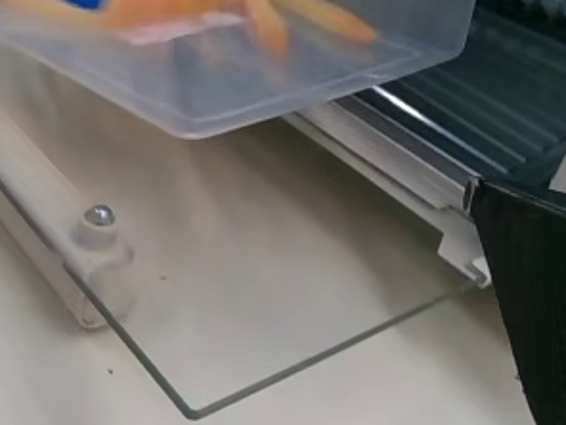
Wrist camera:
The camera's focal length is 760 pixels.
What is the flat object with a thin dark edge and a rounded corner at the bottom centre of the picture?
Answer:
It is a transparent panel that looks like glass.
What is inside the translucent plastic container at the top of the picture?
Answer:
Some blurred orange items, a few of them long and narrow, are inside the container.
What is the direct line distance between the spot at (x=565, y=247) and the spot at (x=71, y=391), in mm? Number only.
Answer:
161
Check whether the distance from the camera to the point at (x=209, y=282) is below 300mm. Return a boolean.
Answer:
true
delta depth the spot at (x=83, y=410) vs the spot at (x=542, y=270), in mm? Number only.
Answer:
117
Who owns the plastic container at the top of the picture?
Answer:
The owner of the container cannot be determined from the photo.
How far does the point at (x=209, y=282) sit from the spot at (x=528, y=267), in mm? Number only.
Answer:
176
